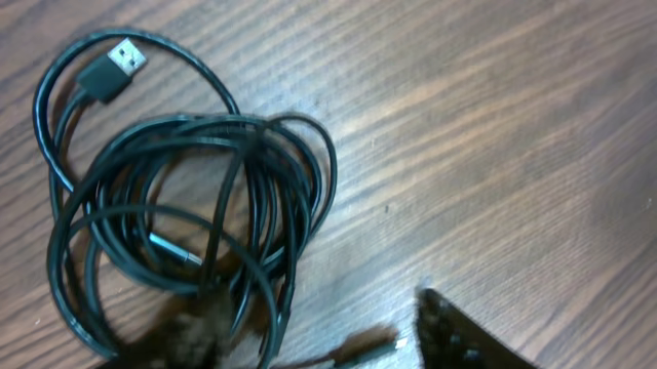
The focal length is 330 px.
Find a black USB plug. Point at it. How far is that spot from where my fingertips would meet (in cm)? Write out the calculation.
Where the fingertips would meet: at (326, 303), depth ≈ 9.5 cm
Black USB plug: at (104, 78), depth ≈ 15.8 cm
Ahead = object depth − fingertip depth = 15.8 − 9.5 = 6.3 cm
Right of the fingertips ≈ -10.7 cm
Down from the fingertips ≈ -8.5 cm
Total distance = √(ahead² + right² + down²) = √(6.3² + (-10.7)² + (-8.5)²) = 15.0 cm
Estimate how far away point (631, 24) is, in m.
0.22
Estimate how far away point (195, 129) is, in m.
0.16
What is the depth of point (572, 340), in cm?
20.8
